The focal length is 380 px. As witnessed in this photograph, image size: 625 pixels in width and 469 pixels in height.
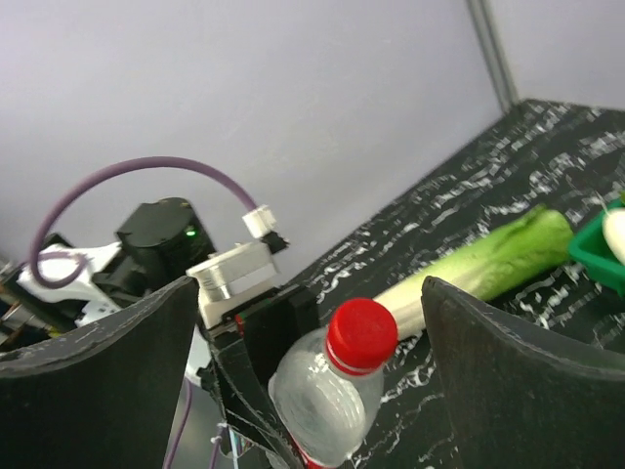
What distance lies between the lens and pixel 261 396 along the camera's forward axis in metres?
0.272

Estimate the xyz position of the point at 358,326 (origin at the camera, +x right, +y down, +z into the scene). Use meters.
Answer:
(0.020, 0.042, 0.181)

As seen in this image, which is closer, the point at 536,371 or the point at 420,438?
the point at 536,371

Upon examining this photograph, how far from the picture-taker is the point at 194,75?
0.674m

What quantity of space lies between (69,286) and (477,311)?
0.467 metres

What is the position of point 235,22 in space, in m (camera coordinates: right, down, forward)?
(-0.140, -0.374, 0.659)

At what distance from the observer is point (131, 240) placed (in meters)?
0.299

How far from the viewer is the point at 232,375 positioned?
10.40 inches

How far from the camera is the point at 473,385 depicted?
10.2 centimetres

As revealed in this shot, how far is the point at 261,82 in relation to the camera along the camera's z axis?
0.710 m

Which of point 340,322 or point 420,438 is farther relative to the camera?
point 420,438

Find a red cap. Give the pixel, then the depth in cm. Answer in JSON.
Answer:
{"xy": [360, 334], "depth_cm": 18.0}

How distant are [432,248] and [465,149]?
0.294m

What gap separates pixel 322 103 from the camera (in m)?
0.759

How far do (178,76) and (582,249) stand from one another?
0.673 m

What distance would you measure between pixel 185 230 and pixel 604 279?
1.575 ft

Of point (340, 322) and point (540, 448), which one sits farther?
point (340, 322)

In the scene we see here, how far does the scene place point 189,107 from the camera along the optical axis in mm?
693
